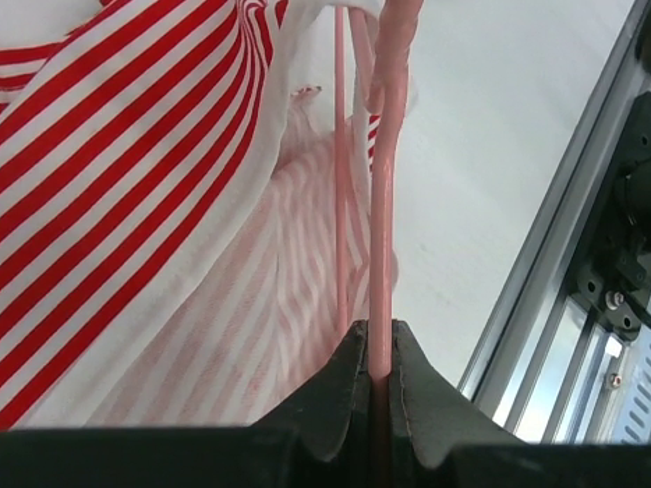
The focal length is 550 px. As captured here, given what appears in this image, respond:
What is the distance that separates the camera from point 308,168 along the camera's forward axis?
253 mm

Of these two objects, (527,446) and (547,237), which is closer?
(527,446)

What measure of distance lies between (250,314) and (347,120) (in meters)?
0.13

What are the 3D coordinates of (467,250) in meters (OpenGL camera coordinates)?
(0.083, -0.004, -0.312)

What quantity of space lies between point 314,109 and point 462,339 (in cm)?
14.8

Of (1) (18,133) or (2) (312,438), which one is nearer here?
(2) (312,438)

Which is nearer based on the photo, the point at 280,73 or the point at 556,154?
the point at 280,73

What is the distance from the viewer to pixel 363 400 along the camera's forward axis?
9.0 centimetres

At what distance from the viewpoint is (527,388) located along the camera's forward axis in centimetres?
31.2

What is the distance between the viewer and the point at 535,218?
0.34 metres

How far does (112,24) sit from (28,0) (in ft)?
0.27

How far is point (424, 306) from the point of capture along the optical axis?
0.29 m

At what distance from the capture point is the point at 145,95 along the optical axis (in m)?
0.18

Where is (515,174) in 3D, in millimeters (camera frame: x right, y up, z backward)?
(122, 44, -342)

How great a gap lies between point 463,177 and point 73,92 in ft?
0.72

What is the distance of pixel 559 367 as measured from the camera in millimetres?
327

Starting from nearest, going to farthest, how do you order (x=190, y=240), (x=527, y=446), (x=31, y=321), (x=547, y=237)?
(x=527, y=446), (x=31, y=321), (x=190, y=240), (x=547, y=237)

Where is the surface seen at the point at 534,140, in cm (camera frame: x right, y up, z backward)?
(14.1, 7.0, -35.7)

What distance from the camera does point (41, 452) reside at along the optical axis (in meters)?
0.04

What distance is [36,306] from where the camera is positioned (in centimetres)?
16.0

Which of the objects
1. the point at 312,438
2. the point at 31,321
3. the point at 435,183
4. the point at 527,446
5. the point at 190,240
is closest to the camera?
the point at 527,446

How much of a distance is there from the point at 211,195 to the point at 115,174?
30mm

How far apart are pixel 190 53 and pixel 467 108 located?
19.3 cm
